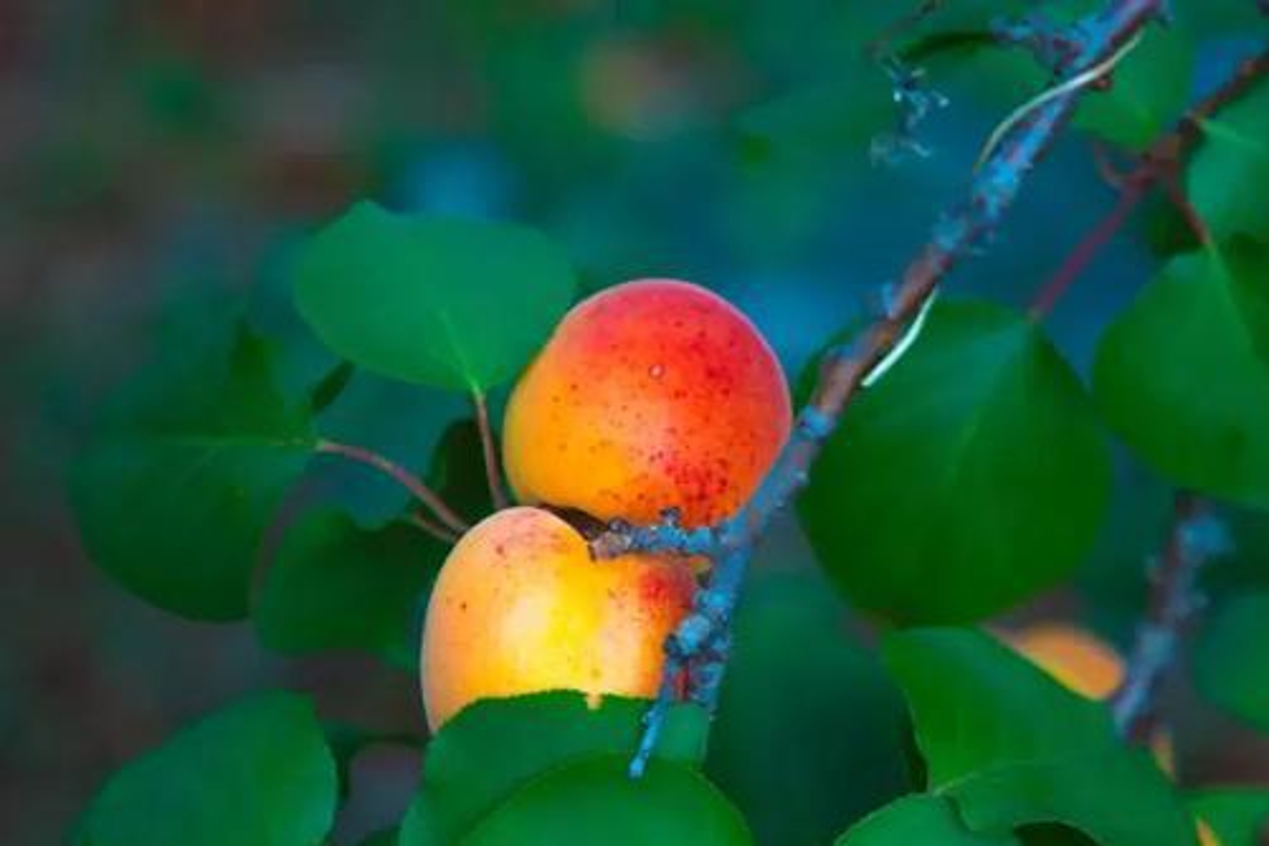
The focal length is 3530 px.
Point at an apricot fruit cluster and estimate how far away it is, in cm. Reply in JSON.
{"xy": [604, 462], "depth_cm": 54.6}
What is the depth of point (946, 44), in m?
0.629
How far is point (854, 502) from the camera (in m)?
0.617
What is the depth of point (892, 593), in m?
0.619
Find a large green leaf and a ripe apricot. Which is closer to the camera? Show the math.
Large green leaf: at (961, 474), depth ≈ 61.2 cm
Ripe apricot: at (649, 406), depth ≈ 54.7 cm
Comparison: 54.7 < 61.2
Closer to the camera: ripe apricot
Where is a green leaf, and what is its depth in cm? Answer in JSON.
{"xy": [1260, 373], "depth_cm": 60.5}
